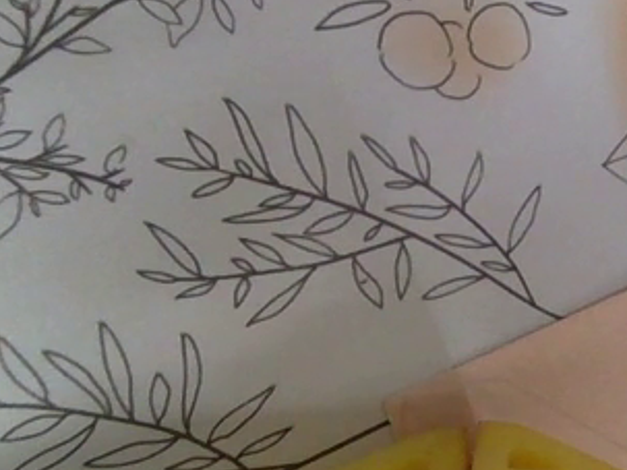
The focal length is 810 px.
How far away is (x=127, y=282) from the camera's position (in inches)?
3.48

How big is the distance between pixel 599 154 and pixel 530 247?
0.049 feet

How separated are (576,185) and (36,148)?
0.061 meters

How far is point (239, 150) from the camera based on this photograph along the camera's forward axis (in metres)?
0.089

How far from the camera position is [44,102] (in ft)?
0.281

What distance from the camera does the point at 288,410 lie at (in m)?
0.093

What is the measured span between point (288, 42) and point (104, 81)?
0.019m

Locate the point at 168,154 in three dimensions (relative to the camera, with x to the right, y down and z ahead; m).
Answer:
(-0.015, -0.009, 0.088)

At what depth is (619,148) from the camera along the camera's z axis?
98 millimetres

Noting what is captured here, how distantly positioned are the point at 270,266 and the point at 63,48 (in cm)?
3.1

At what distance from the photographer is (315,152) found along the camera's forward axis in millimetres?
91

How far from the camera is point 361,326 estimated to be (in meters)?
0.093

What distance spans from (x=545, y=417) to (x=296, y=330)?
33 millimetres

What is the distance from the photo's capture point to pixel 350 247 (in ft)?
0.303

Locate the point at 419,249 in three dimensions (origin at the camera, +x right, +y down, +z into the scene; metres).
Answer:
(0.012, 0.002, 0.094)

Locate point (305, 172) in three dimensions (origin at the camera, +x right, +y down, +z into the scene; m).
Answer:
(-0.001, -0.007, 0.091)

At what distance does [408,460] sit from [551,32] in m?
0.053

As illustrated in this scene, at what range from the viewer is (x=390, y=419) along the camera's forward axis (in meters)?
0.095
